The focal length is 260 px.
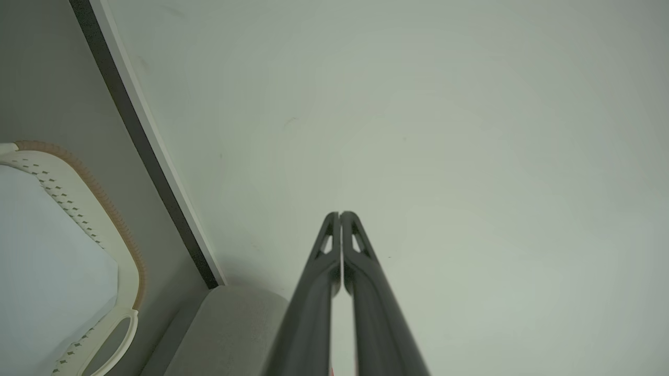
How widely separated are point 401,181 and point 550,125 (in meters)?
0.319

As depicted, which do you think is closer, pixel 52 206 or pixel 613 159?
pixel 52 206

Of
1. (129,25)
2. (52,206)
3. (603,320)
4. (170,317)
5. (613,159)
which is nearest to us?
(52,206)

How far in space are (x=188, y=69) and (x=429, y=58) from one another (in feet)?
1.503

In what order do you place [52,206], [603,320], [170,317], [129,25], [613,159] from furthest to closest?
[603,320] → [170,317] → [613,159] → [129,25] → [52,206]

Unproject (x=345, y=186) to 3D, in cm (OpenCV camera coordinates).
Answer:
(2.6, -3.0, 61.3)

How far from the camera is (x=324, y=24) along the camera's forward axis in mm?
438

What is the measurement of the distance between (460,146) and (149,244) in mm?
766

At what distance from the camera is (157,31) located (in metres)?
0.453

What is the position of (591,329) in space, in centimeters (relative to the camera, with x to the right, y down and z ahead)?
(92.2, 47.1, 85.9)

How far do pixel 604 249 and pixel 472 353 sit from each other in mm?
602

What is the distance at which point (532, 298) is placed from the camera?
78.5 cm

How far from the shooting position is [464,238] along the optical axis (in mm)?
677

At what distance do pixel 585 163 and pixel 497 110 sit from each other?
256mm

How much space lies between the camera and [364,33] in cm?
44.3

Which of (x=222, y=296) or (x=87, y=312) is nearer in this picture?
(x=87, y=312)

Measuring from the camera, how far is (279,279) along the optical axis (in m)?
0.811

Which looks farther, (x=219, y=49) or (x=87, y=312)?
(x=219, y=49)

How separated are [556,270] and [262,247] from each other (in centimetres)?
85.9

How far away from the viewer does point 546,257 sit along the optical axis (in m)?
0.693

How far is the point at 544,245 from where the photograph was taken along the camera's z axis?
0.671 m

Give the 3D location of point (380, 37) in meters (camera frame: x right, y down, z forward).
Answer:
(0.080, -0.285, 0.445)

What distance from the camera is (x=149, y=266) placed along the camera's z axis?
61.1 cm
